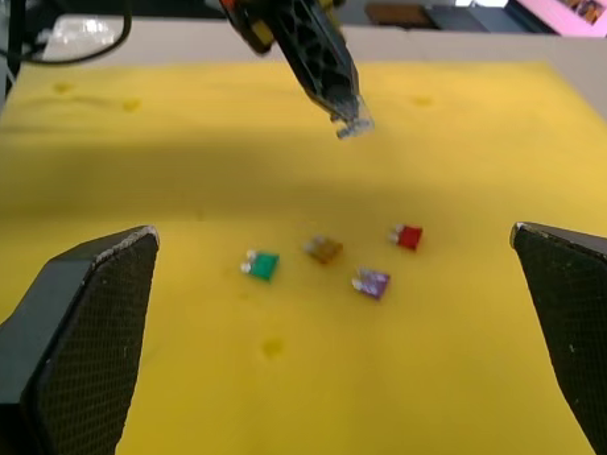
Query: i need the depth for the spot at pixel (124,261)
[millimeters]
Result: About 85 mm.
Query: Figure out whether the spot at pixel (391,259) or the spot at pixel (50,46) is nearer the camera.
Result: The spot at pixel (391,259).
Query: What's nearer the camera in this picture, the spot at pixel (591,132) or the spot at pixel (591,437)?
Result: The spot at pixel (591,437).
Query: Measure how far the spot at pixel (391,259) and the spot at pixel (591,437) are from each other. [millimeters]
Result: About 237 mm.
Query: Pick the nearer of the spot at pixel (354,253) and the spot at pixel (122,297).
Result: The spot at pixel (122,297).
